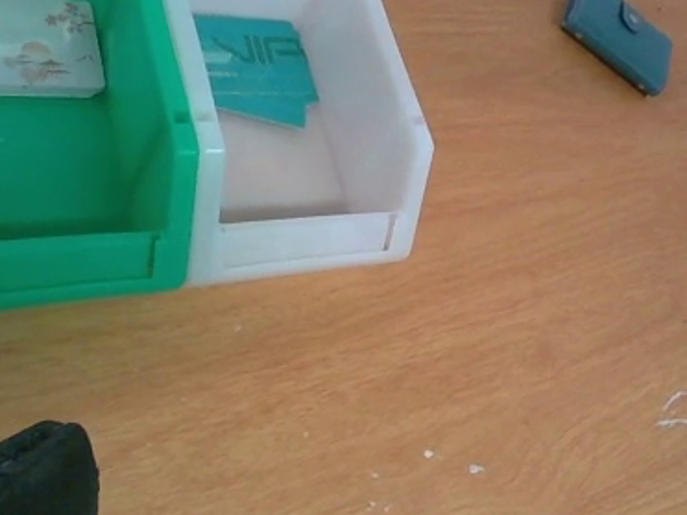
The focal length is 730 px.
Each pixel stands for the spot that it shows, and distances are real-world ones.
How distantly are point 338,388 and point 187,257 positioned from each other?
0.107 meters

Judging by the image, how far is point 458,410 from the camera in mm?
399

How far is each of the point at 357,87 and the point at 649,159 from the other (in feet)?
0.984

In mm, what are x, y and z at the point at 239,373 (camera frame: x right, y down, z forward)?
(-48, 55, 354)

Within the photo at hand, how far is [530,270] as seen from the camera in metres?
0.463

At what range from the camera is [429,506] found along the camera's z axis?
14.54 inches

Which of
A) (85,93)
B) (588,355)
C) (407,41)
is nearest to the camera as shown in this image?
(85,93)

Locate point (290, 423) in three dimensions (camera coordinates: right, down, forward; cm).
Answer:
(-2.4, 7.9, 35.5)

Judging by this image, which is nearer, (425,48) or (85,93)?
(85,93)

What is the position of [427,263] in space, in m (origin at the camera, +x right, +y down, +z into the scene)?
(0.050, 0.003, 0.428)

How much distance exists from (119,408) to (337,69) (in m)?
0.212

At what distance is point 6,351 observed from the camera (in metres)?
0.317

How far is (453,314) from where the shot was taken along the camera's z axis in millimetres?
422

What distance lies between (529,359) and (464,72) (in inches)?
8.32

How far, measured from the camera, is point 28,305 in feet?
0.981

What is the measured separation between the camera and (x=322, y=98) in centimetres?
42.8

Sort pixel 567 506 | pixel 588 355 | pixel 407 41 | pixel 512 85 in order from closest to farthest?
pixel 567 506
pixel 588 355
pixel 407 41
pixel 512 85

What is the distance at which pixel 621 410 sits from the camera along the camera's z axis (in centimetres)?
45.0

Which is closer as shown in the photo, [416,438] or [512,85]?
[416,438]

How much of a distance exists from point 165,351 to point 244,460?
0.201ft

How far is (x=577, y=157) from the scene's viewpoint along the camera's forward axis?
0.529m

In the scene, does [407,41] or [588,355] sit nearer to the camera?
[588,355]

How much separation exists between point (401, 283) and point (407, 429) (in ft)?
0.268
